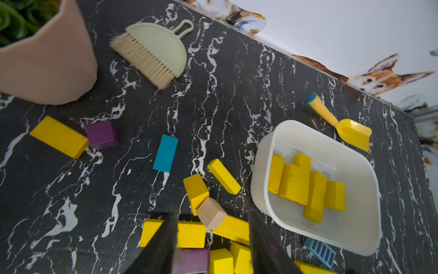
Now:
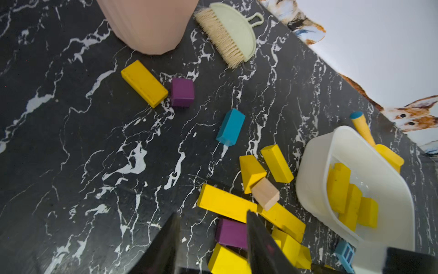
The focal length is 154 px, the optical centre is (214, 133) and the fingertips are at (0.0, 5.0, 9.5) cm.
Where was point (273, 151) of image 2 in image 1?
[213, 167]
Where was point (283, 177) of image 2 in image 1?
[230, 190]
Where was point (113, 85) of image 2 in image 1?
[28, 148]
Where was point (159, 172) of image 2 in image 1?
[94, 221]
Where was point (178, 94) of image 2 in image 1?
[94, 141]
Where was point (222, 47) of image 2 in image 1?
[146, 71]
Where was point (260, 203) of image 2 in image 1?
[204, 225]
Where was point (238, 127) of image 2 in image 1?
[171, 153]
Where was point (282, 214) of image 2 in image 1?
[235, 226]
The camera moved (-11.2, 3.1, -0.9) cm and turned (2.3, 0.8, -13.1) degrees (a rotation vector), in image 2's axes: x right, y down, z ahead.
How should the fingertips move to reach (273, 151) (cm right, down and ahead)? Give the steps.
In image 1: (213, 167)
Lens distortion: small
Without the rotation = (213, 167) rotated by (-2.3, -0.8, 13.1) degrees = (202, 172)
Disparity in x = 202 − 273 = -71 px
Pixels from centre = 202 − 214 = -12 px
Depth = (focal length × move right − pixels from centre × move ahead) / disparity = (154 × (-11.2) − (-12) × (-0.9)) / (-71) = (-1724.8 − 10.8) / (-71) = -1735.6 / (-71) = 24.4 cm
Right of the camera ≈ 9.4 cm
Down from the camera ≈ 2.7 cm
From the fingertips = (right, down, depth) − fingertips = (9.4, 2.7, 24.4) − (0.0, 5.0, 9.5) = (9.4, -2.3, 14.9) cm
If I closed now, would that point be between the fingertips? no
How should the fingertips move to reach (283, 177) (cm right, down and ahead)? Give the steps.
In image 1: (230, 190)
Lens distortion: small
Without the rotation = (230, 190) rotated by (-2.3, -0.8, 13.1) degrees = (214, 199)
Disparity in x = 214 − 283 = -69 px
Pixels from centre = 214 − 214 = 0 px
Depth = (focal length × move right − pixels from centre × move ahead) / disparity = (154 × (-11.2) − 0 × (-0.9)) / (-69) = (-1724.8 − 0) / (-69) = -1724.8 / (-69) = 25.0 cm
Right of the camera ≈ 11.2 cm
Down from the camera ≈ 6.8 cm
From the fingertips = (right, down, depth) − fingertips = (11.2, 6.8, 25.0) − (0.0, 5.0, 9.5) = (11.2, 1.8, 15.5) cm
If I closed now, would that point be between the fingertips? no
